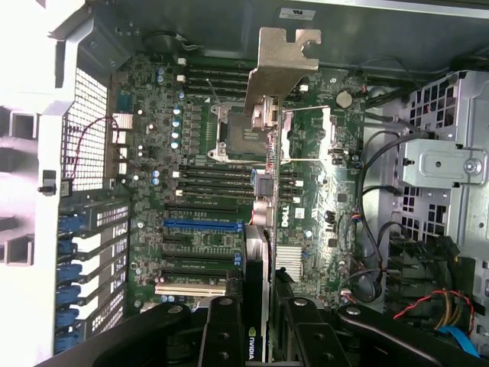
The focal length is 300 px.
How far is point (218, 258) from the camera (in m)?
0.375
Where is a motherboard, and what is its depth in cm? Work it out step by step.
Pixel: (192, 160)
Endpoints: (126, 185), (356, 173)
Size in the image = sqrt((356 - 126)^2 + (185 - 173)^2) = 230 px
Actual size ≈ 28.9 cm
Depth = focal length * actual size / size in the image = 300 * 28.9 / 230 = 37.7 cm
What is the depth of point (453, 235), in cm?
31.0
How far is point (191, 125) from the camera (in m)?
0.368
